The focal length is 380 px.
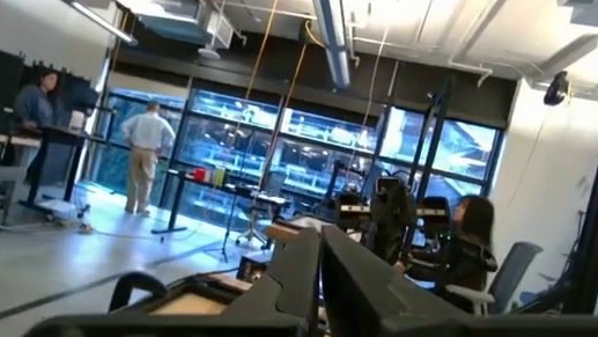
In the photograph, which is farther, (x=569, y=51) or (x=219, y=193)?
(x=219, y=193)

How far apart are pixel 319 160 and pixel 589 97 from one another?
3.11 metres

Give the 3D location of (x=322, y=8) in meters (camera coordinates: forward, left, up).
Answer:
(3.534, -0.213, 1.487)

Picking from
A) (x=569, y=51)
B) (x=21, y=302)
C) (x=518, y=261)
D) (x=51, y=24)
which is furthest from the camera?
(x=51, y=24)

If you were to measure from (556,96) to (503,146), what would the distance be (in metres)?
0.74

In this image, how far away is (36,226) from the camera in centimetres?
348.4

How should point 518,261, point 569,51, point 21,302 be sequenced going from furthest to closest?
point 569,51 → point 518,261 → point 21,302

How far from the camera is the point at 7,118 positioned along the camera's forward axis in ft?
10.83

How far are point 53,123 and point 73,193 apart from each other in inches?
44.22

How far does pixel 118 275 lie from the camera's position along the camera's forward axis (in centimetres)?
290.0

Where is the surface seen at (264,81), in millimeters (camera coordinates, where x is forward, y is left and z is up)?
(5005, 465, 1149)

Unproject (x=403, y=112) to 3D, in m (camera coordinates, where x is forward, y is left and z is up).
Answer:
(4.818, -1.319, 0.702)

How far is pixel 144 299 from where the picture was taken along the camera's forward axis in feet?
2.18

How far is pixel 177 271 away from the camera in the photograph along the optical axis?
3.31 meters

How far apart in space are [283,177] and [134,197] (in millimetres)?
1868

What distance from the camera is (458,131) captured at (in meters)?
4.75

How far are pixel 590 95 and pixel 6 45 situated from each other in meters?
6.37

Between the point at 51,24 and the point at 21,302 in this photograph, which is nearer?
the point at 21,302

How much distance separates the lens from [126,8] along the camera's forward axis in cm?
497.3

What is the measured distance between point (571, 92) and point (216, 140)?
4277 millimetres

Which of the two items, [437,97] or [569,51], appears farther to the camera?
[437,97]

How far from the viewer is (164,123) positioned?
4498 mm

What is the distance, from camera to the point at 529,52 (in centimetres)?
404.3
